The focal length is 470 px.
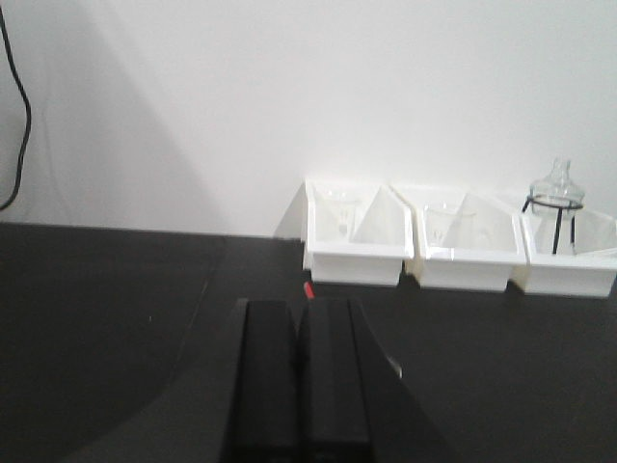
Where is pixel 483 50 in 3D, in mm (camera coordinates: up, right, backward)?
(278, 324, -838)

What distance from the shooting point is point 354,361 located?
0.298ft

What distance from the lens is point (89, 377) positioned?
1.496 feet

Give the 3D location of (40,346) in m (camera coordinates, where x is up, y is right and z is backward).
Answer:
(-0.143, -0.268, -0.500)

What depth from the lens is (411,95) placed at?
851 millimetres

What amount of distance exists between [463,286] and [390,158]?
0.902ft

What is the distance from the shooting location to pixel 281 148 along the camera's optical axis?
865 mm

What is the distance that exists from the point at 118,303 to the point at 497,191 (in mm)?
690

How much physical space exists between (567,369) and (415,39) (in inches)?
22.34

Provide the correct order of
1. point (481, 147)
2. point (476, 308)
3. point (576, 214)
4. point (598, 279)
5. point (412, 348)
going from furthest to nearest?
point (481, 147) → point (576, 214) → point (598, 279) → point (476, 308) → point (412, 348)

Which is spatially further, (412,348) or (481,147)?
(481,147)

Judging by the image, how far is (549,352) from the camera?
1.834 feet

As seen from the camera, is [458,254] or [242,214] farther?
[242,214]

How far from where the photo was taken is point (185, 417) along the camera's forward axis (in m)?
0.073

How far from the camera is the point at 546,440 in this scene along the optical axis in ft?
1.360

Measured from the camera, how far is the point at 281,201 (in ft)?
2.911

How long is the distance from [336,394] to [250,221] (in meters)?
0.817

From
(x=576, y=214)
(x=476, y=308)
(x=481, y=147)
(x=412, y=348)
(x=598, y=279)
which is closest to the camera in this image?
(x=412, y=348)

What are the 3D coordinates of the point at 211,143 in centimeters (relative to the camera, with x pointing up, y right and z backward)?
(12.0, -15.5, -85.8)

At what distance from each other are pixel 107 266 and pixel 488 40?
0.731m

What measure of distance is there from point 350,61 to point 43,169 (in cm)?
57.6

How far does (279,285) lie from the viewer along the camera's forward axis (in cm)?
68.2

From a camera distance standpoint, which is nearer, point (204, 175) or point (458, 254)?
point (458, 254)
